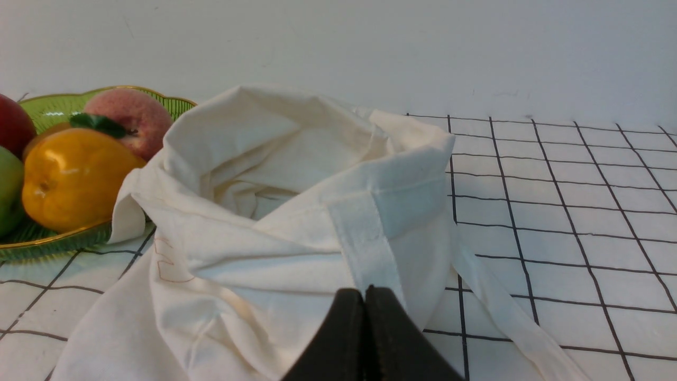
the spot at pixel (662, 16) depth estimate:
483 mm.
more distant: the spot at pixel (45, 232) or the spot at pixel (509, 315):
The spot at pixel (45, 232).
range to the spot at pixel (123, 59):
570 mm.
